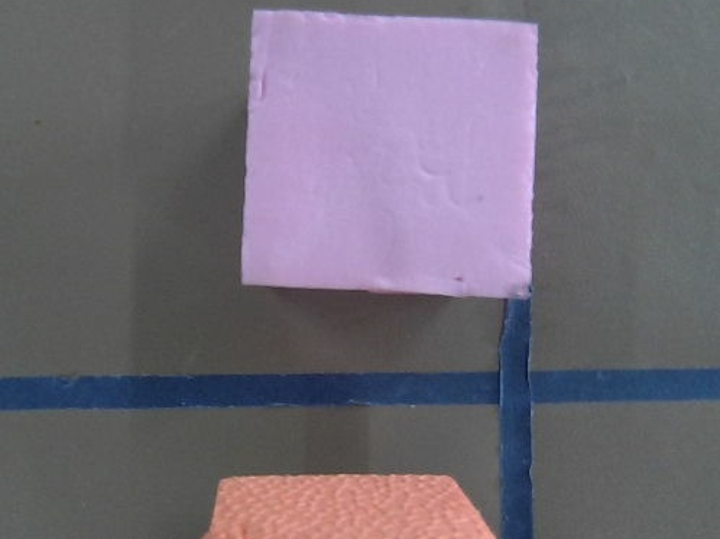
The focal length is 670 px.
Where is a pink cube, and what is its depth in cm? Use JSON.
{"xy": [392, 133], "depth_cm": 14.4}
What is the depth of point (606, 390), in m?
0.20
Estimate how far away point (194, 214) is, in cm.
20.1
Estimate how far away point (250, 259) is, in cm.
14.3
